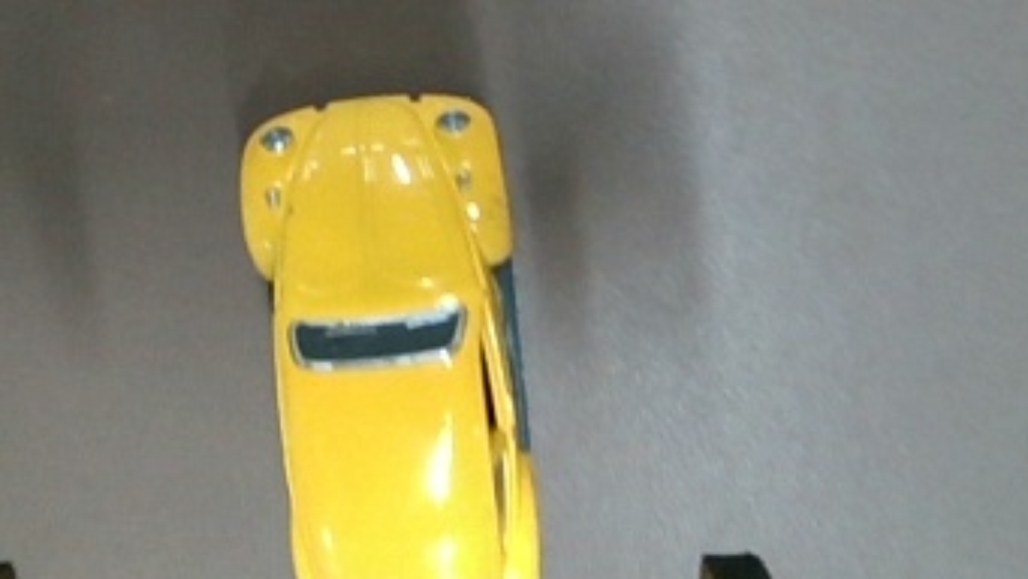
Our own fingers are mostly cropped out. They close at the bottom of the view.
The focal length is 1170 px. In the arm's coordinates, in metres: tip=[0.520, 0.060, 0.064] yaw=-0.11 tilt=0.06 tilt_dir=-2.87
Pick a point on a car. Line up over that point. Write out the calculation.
Car: at (390, 381)
Spot straight below the gripper: (374, 530)
Error right in the image ≈ 0.003 m
Error up in the image ≈ 0.025 m
Image right, in the arm's axes = (cos(yaw), sin(yaw)) = (cos(-0.11), sin(-0.11)) = (0.994, -0.110)
Image up, in the arm's axes = (-sin(yaw), cos(yaw)) = (0.110, 0.994)
Move = error right * image right + error up * image up = 0.003 * (0.994, -0.110) + 0.025 * (0.110, 0.994) = (0.006, 0.025) m
New position = tip + move = (0.520, 0.060) + (0.006, 0.025) = (0.526, 0.085) m
Length of the move = sqrt(0.006^2 + 0.025^2) = 0.026 m
Lined up already (within 0.02 m)? 0.026 >= 0.02, so no
